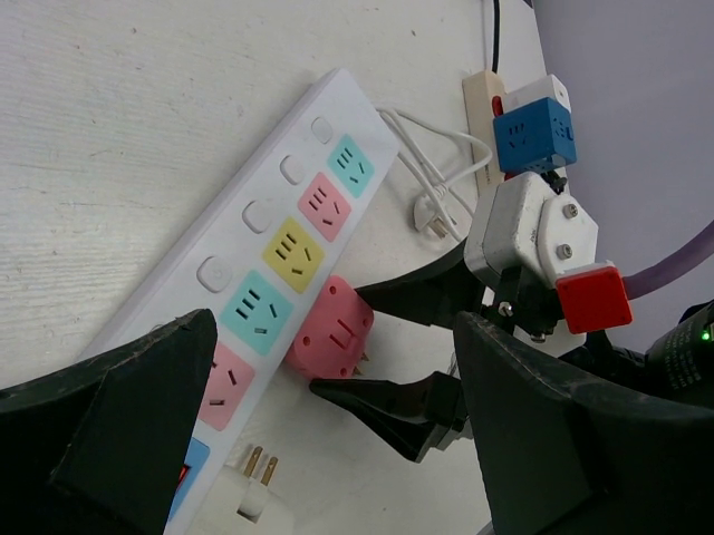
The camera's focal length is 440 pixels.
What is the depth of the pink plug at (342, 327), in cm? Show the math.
Real span: about 6.3 cm
Endpoints: (315, 377), (359, 296)
Apparent span = sqrt((359 - 315)^2 + (377 - 296)^2) = 92 px
Distance from the camera = focal length * real span / apparent span = 440 * 6.3 / 92 = 30.1 cm
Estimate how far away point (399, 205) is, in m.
0.38
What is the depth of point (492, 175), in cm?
47.3
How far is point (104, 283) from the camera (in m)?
0.21
